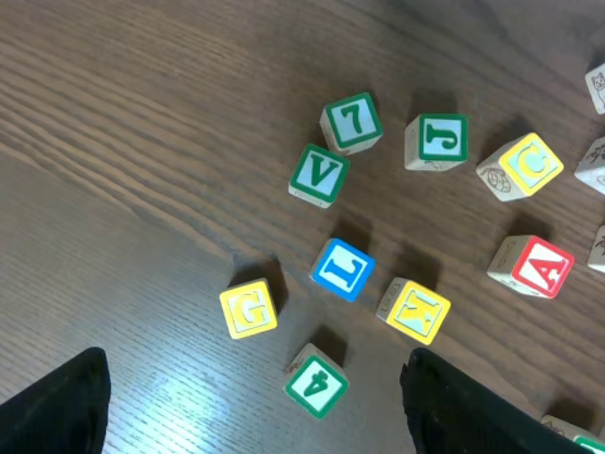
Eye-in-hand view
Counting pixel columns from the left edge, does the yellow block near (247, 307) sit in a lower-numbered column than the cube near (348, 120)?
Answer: Yes
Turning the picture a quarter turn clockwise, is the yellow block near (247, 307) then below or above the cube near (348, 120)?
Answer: Above
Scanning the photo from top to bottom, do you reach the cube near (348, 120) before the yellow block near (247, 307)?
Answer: Yes
